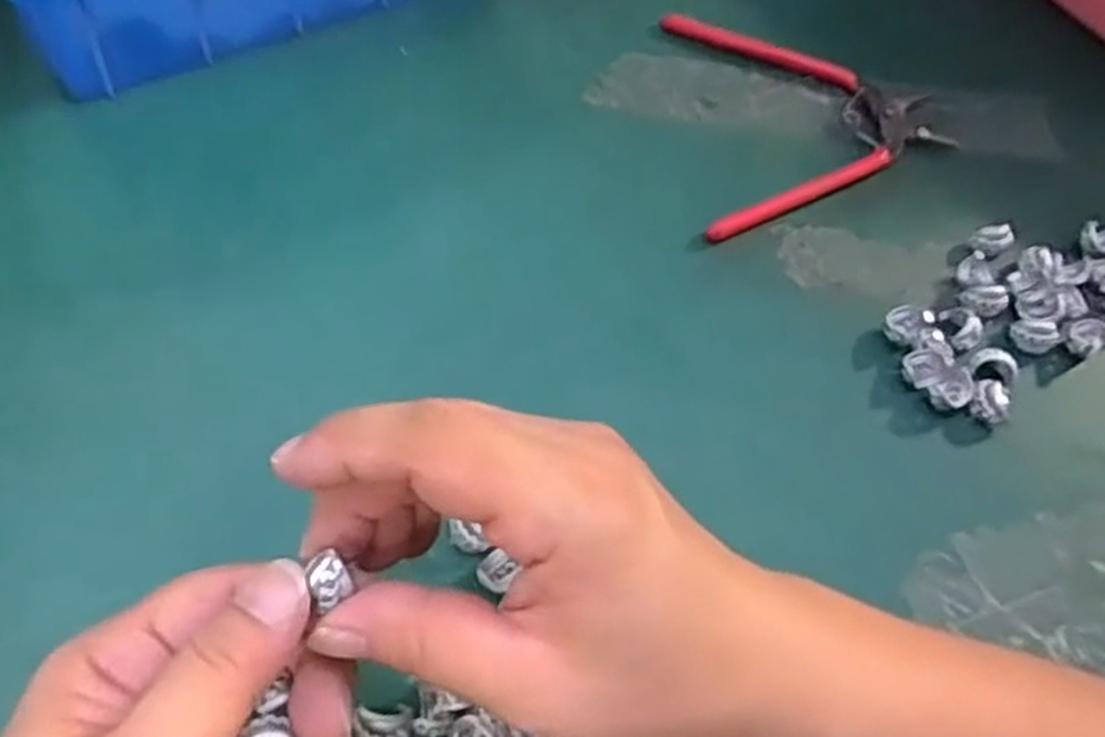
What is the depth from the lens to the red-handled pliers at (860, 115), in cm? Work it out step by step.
Edges: (659, 22), (954, 146)
Physical size across the view ~ 15.2 cm
Apparent size = sqrt((954 - 659)**2 + (146 - 22)**2) = 320 px
Focal length ~ 940 px
Distance = focal length * physical size / apparent size = 940 * 15.2 / 320 = 44.6 cm
